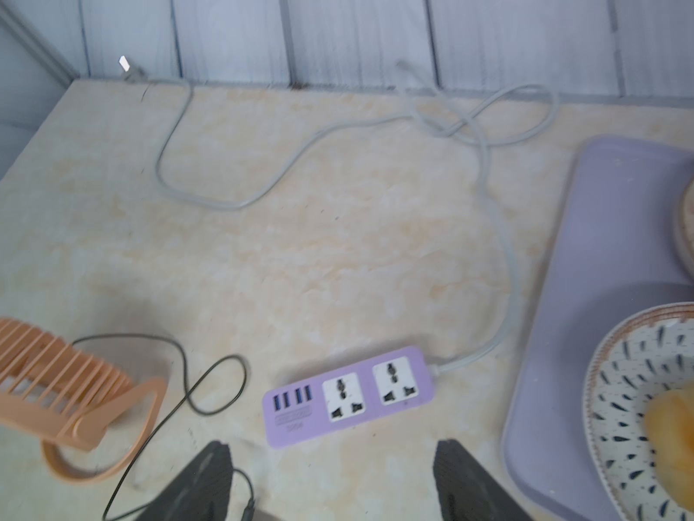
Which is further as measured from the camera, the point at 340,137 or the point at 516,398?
the point at 340,137

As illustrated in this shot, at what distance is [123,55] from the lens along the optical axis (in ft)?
1.63

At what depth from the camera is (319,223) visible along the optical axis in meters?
0.37

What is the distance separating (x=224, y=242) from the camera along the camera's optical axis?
1.217 feet

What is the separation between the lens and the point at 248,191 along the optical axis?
1.312ft

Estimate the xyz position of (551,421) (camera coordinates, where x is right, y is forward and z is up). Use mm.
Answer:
(178, 259, -131)

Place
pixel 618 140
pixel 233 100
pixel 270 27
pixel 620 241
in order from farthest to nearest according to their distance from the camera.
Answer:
pixel 233 100 > pixel 270 27 > pixel 618 140 > pixel 620 241

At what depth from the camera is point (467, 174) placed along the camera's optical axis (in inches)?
14.62

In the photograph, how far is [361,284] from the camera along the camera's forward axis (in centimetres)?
33.0

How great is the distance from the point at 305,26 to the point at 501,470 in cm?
53.2

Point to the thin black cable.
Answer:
(123, 334)

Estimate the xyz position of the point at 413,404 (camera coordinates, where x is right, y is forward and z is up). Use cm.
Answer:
(5.7, 25.2, -11.7)

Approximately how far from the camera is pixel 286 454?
27.0cm

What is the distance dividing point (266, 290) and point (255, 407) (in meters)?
0.12

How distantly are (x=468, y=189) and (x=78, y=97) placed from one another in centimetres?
69.7

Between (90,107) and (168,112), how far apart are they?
168 mm

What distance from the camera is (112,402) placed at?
242 mm

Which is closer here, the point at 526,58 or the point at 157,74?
the point at 526,58
